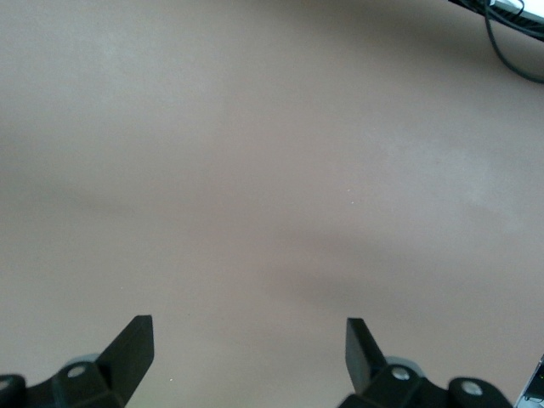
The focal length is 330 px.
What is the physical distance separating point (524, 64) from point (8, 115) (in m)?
0.855

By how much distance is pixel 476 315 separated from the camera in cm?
63.4

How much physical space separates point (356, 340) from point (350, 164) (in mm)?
468

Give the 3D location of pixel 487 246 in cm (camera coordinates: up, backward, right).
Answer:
(-7.8, -61.0, 39.9)

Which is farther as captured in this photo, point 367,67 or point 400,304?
point 400,304

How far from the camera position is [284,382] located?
633 millimetres

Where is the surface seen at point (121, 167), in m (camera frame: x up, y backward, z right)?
(0.064, -0.545, -0.253)

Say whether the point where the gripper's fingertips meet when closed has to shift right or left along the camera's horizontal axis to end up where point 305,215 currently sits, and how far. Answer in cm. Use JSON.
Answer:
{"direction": "right", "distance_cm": 6.6}

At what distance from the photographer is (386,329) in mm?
626

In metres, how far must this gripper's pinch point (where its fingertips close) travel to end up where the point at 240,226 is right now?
0.415

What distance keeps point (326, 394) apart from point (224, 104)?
58.0 centimetres

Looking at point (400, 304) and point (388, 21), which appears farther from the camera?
point (400, 304)

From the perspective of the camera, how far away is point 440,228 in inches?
23.57

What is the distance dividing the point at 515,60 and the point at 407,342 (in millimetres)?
538

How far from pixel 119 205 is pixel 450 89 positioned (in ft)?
1.958

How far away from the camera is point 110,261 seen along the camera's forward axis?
1.874 ft

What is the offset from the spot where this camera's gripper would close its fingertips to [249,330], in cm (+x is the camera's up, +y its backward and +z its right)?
(-17.2, -44.6, -3.5)

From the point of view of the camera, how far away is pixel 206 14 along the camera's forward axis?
0.512 meters

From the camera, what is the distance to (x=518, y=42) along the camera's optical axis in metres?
0.547

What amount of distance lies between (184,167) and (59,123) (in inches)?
8.26

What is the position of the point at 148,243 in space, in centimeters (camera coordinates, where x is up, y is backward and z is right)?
(-6.6, -57.0, -21.9)

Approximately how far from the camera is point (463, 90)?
21.93 inches

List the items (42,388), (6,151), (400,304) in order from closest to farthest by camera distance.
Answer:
(42,388) → (6,151) → (400,304)

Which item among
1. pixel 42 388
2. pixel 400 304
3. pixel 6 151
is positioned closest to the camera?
pixel 42 388

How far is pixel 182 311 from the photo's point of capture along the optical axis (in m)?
0.595

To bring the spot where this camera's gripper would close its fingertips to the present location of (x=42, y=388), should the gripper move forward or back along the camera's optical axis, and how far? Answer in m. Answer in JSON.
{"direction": "back", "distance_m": 0.057}

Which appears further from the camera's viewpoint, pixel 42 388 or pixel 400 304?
pixel 400 304
